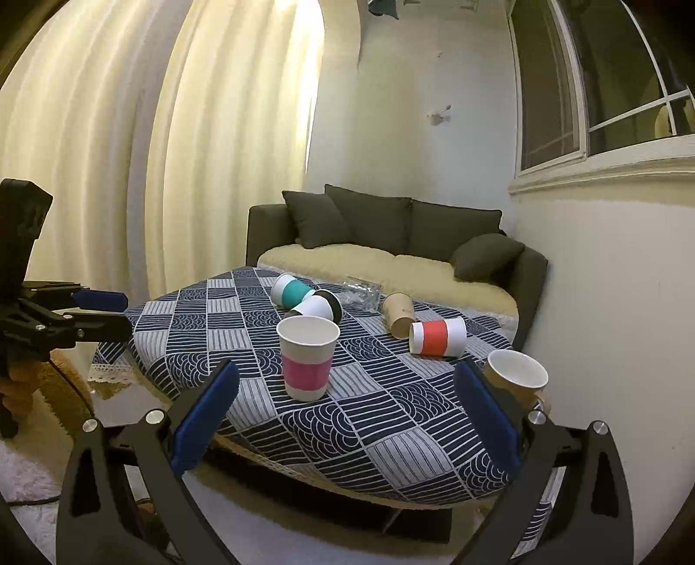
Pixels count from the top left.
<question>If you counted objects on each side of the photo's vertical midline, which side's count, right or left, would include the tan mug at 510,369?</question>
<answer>right</answer>
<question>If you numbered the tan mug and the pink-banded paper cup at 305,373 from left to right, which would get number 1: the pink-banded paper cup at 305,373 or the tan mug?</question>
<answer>the pink-banded paper cup</answer>
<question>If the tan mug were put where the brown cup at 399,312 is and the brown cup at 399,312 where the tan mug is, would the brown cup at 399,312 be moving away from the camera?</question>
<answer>no</answer>
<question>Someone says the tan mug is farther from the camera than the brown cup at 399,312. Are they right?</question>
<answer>no</answer>
